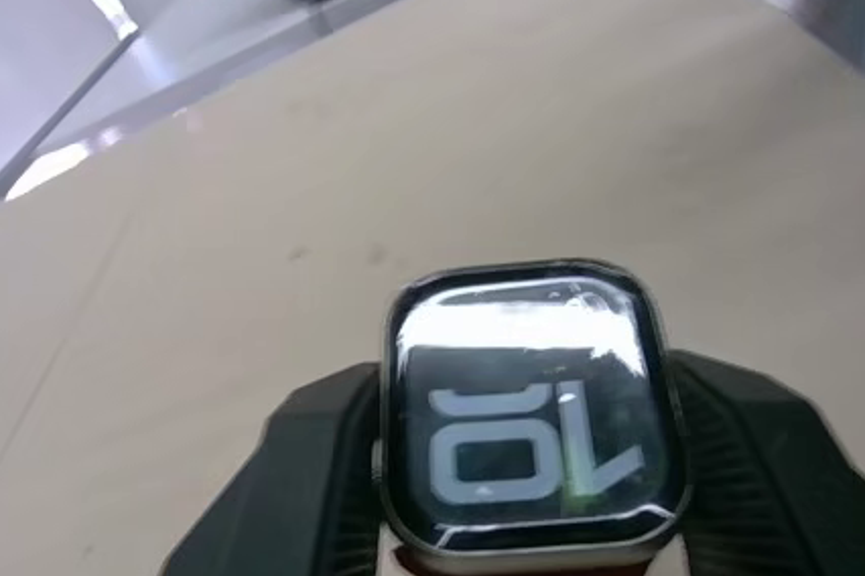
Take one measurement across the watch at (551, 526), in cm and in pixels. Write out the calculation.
True span ≈ 3.0 cm
Edges: (390, 526), (675, 526)
Apparent span = 675 − 390 = 285 px
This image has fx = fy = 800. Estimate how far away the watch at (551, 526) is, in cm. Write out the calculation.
Depth = focal length × true span ÷ apparent span = 800 × 3.0 ÷ 285 = 8.4 cm
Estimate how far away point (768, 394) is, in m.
0.081
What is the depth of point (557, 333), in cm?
9.4
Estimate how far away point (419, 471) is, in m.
0.088
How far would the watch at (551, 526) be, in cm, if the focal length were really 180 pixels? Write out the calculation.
Depth = focal length × true span ÷ apparent span = 180 × 3.0 ÷ 285 = 1.9 cm
